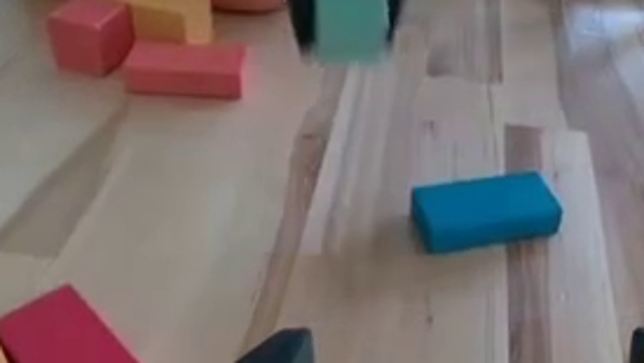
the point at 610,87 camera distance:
16.8 in
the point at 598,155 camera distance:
14.8 in
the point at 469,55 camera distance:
17.8 in
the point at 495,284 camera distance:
12.0 in
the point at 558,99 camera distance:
16.3 in
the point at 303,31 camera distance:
12.9 in
